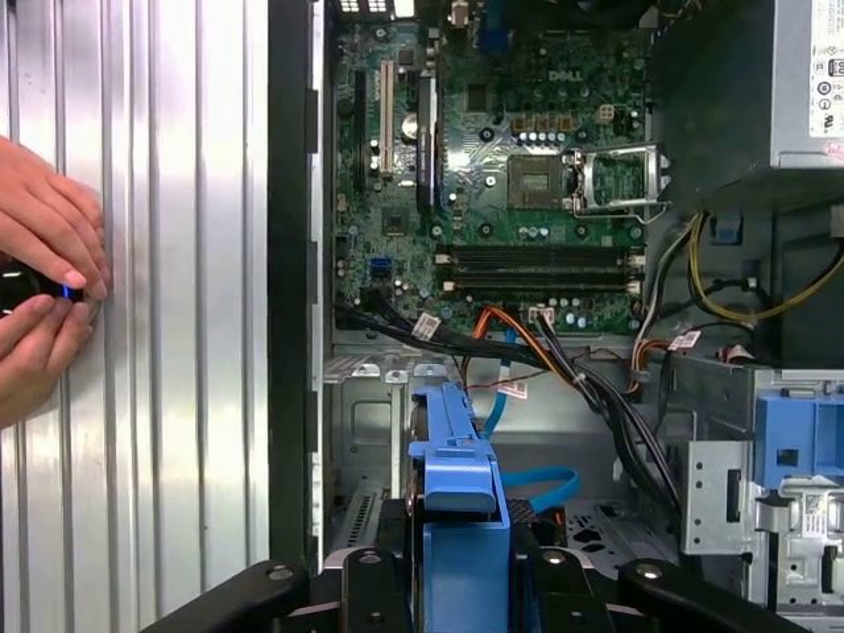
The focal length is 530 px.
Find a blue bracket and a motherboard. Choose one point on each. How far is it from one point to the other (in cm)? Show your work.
Blue bracket: at (467, 520), depth ~ 13.1 cm
Motherboard: at (467, 211), depth ~ 41.3 cm
Offset across the image ~ 13.9 cm
Depth offset = 41.3 - 13.1 = 28.2 cm
Distance = sqrt(offset across the image**2 + depth offset**2) = sqrt(13.9**2 + 28.2**2) = 31.4 cm
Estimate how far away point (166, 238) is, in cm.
43.8
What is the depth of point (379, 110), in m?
0.405
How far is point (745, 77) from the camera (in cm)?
29.1
